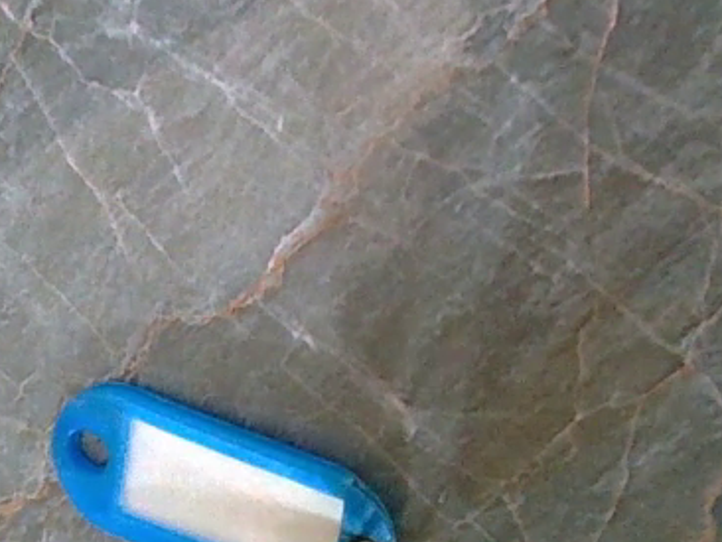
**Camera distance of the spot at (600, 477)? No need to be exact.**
9 cm.

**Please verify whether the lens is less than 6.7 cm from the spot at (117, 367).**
Nope.

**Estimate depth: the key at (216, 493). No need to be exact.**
10 cm.

